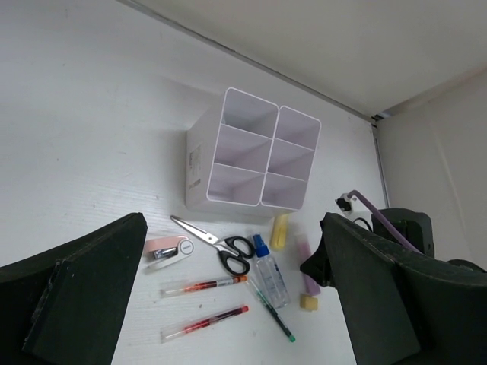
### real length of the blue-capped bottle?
5.1 inches

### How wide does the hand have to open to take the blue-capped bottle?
1.3 inches

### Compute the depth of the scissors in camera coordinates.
19.3 inches

